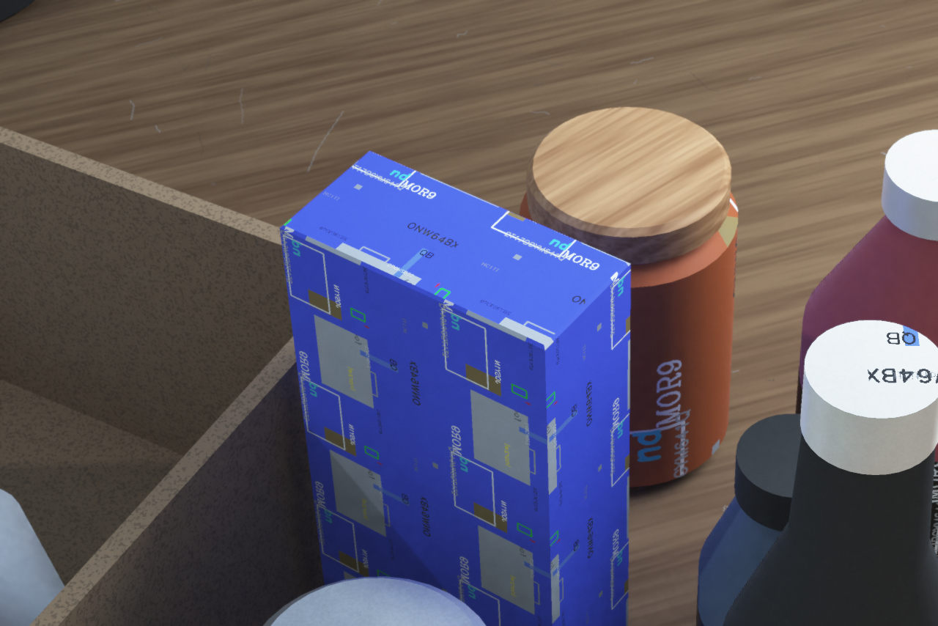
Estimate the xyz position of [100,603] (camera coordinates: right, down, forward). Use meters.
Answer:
(-0.096, 0.076, 0.615)

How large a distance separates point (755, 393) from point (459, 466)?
8.62 inches

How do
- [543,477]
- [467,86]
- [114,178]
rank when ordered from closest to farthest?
[543,477] → [114,178] → [467,86]

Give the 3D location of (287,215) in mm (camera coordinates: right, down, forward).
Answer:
(-70, -37, 903)

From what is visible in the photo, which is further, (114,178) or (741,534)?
(114,178)

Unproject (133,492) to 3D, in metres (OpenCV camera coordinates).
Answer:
(-0.114, 0.061, 0.794)

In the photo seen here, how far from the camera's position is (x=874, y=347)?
0.502 m

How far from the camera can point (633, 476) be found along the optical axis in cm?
77.9

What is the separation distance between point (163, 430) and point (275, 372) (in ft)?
0.486

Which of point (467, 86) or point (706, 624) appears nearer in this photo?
point (706, 624)

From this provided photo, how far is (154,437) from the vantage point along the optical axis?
0.809 m

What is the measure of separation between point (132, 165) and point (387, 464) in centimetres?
31.8

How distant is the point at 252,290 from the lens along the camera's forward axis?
0.727 m

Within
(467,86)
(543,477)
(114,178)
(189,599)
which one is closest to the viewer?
(543,477)

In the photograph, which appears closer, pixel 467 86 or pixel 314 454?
pixel 314 454

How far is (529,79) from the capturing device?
3.153 feet

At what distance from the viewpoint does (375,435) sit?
64.4 cm

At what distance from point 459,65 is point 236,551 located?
13.70 inches

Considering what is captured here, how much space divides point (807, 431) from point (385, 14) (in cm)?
53.0

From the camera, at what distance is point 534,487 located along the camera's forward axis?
0.612 meters

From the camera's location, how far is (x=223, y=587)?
67.4 centimetres

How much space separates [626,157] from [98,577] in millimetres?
226

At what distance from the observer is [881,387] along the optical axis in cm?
49.3
